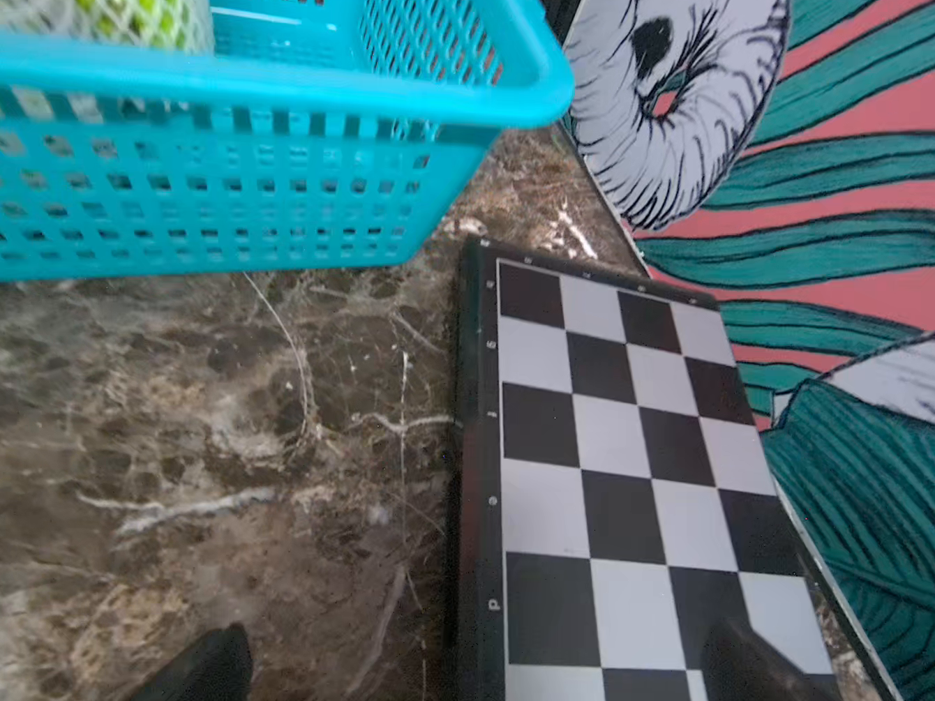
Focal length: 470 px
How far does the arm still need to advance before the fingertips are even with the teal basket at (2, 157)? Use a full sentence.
The remaining forward travel before the fingers are even with the teal basket at (2, 157) is 79 mm.
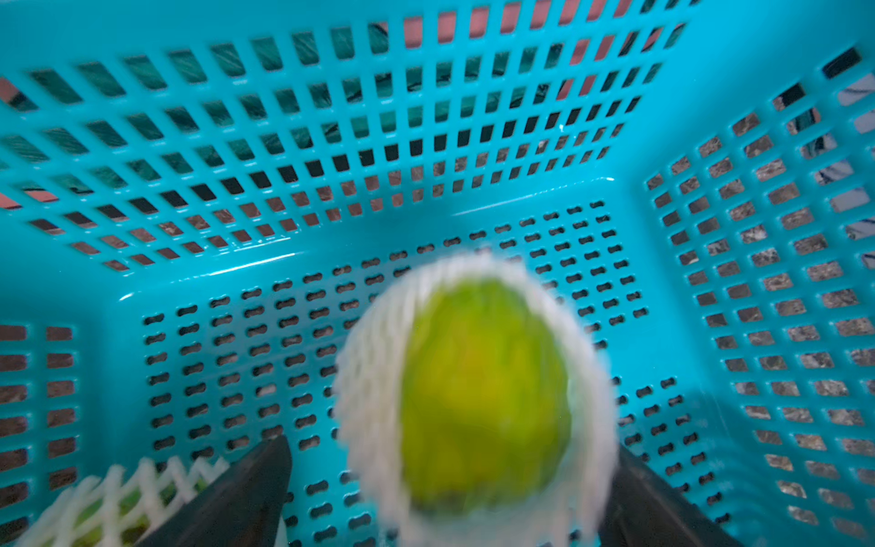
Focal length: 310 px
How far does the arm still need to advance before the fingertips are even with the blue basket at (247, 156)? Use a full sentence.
The remaining forward travel before the fingers are even with the blue basket at (247, 156) is 58 mm.
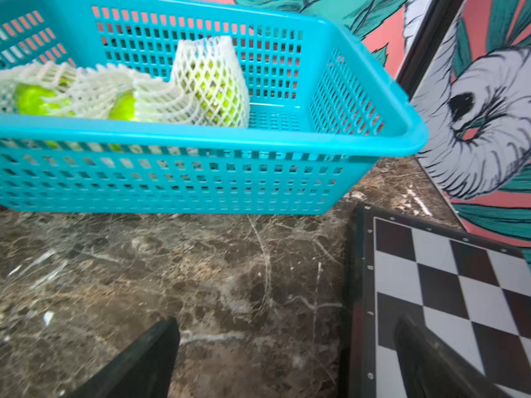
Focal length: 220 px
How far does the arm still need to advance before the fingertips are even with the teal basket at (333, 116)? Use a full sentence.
The remaining forward travel before the fingers are even with the teal basket at (333, 116) is 211 mm.
